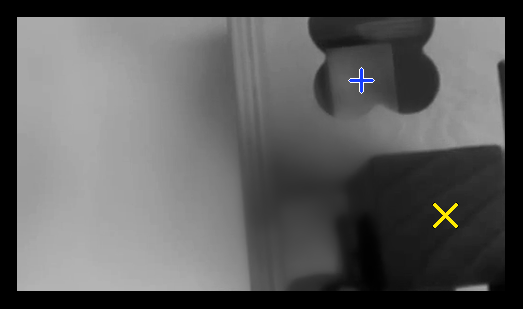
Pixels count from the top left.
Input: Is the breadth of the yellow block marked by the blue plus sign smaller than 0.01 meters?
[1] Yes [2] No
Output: 2
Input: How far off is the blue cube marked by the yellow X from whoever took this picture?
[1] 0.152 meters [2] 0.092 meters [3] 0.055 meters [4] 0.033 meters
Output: 1
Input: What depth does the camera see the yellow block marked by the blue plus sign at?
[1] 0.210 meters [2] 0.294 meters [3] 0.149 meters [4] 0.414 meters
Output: 1
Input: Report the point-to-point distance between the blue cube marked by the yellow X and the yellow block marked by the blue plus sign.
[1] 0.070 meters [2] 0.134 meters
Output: 1
